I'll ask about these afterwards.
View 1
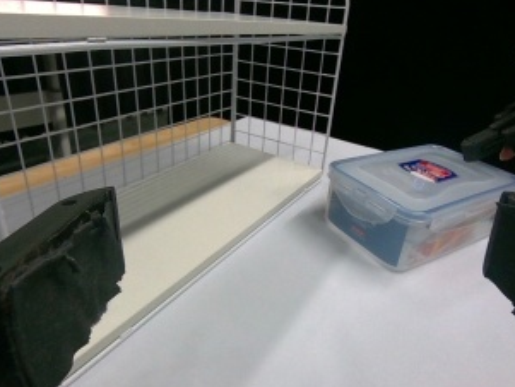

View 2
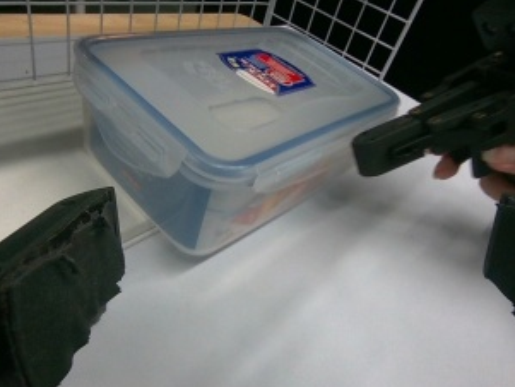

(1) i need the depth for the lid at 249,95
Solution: About 8.4 inches.
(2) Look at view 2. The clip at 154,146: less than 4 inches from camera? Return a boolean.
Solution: false
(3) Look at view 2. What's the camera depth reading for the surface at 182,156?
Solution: Around 6.6 inches.
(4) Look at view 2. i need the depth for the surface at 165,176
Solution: Looks like 7.2 inches.
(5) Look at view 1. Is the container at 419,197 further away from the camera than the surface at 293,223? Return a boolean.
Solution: false
